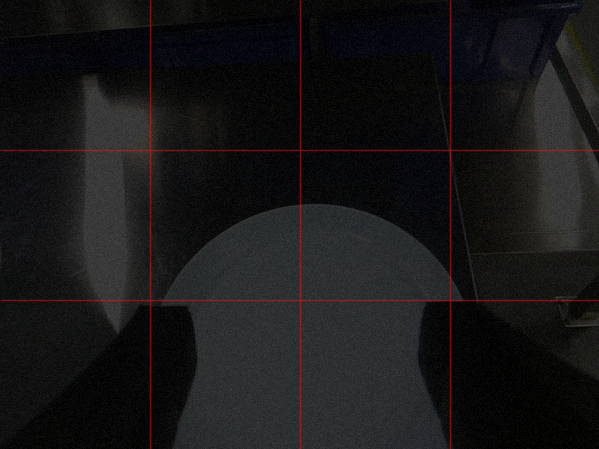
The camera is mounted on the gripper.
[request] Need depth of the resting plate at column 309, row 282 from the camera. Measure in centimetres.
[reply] 30.2
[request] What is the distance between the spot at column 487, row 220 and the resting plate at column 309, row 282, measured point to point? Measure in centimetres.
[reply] 62.7
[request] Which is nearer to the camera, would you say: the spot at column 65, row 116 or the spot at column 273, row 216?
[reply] spot at column 273, row 216
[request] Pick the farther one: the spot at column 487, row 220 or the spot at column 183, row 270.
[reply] spot at column 487, row 220
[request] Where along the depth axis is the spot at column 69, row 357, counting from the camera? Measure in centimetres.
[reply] 29.1
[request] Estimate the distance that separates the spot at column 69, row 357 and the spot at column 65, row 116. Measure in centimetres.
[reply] 24.3
